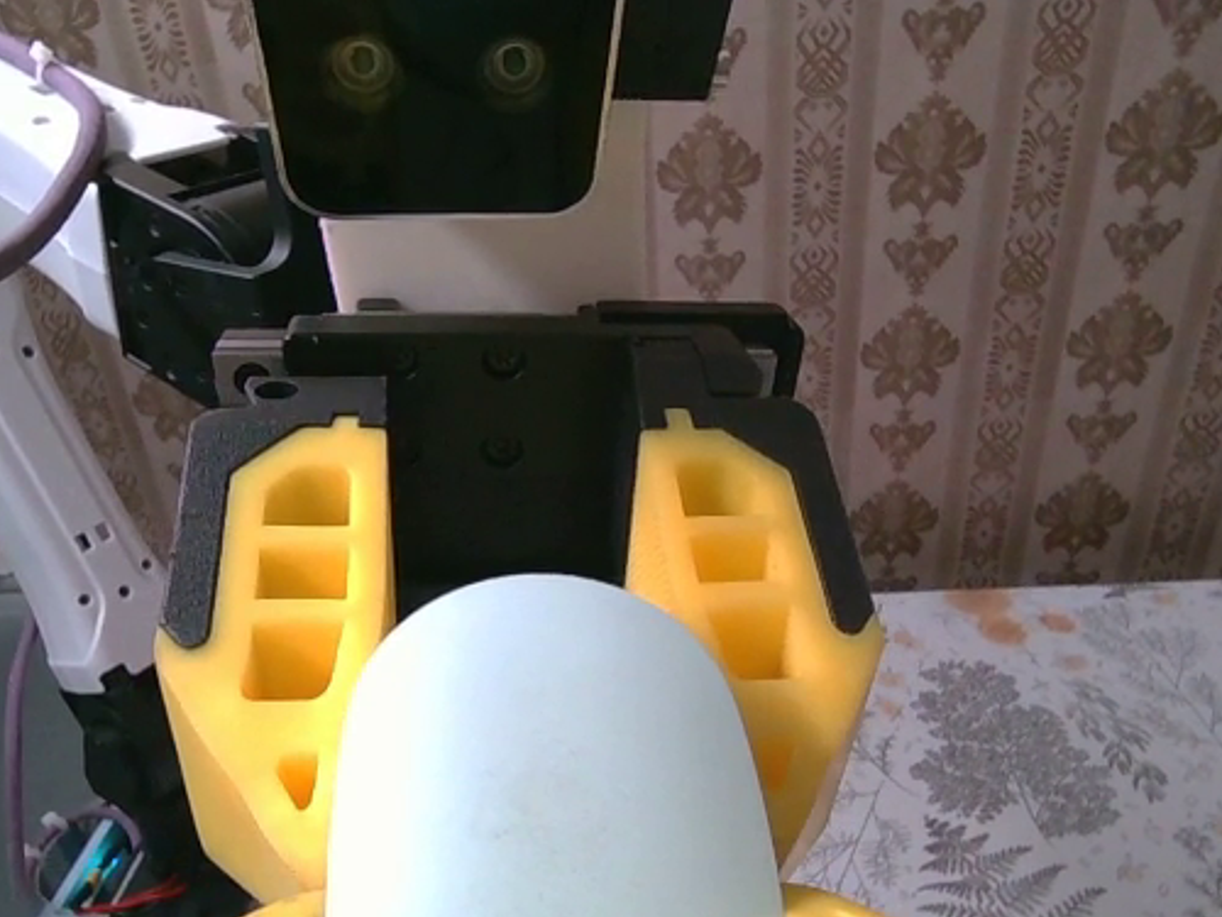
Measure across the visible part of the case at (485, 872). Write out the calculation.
Actual size ≈ 3.9 cm
Edge pixels: (328, 872), (778, 872)
Size in the image = 778 − 328 = 450 px
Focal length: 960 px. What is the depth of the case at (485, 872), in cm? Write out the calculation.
Depth = focal length × actual size / size in the image = 960 × 3.9 / 450 = 8.3 cm
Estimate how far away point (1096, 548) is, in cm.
75.4
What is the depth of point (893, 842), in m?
0.511
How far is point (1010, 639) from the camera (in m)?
0.646
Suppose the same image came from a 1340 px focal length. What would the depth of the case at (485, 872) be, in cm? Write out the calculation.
Depth = focal length × actual size / size in the image = 1340 × 3.9 / 450 = 11.6 cm
